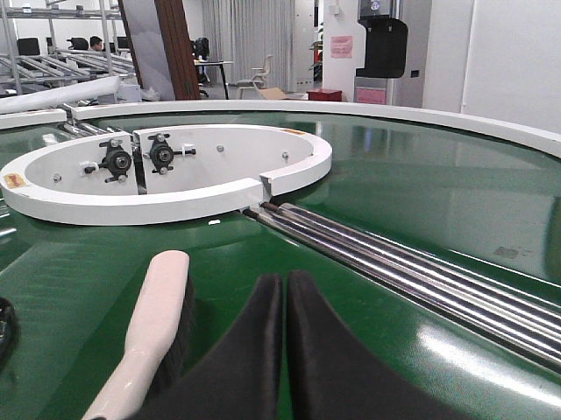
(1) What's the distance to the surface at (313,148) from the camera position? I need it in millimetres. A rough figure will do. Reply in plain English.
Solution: It's roughly 911 mm from the lens.
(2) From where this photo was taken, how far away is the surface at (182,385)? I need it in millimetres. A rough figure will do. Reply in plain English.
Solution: About 67 mm.
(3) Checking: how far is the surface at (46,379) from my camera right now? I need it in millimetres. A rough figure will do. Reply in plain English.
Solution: Estimated at 347 mm.
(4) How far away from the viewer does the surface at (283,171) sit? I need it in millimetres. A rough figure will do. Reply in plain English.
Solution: About 743 mm from the camera.
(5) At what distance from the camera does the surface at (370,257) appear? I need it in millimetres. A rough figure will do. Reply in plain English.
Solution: 531 mm, roughly.
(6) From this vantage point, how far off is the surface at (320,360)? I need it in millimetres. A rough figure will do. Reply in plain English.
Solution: I'd say 76 mm.
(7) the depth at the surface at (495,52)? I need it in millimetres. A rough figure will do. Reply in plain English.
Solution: Around 3034 mm.
